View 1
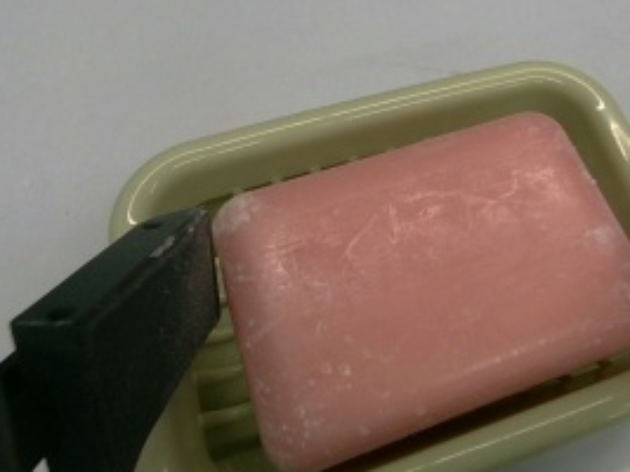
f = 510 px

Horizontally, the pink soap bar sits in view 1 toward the right.
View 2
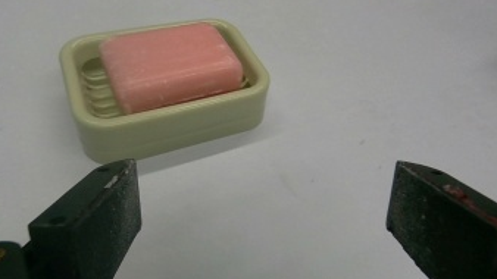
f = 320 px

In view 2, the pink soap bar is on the left.
